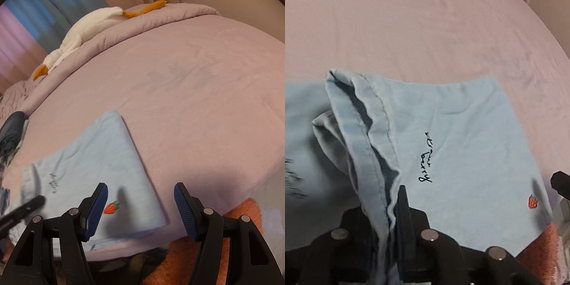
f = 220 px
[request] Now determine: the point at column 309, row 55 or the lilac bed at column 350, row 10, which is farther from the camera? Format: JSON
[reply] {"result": "lilac bed at column 350, row 10"}
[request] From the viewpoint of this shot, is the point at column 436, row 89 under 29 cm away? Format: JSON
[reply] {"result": true}
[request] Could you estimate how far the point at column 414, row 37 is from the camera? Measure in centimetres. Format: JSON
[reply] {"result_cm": 25.8}
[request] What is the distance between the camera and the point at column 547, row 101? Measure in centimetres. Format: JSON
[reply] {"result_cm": 38.7}
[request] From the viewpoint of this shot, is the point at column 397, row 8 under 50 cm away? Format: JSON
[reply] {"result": true}
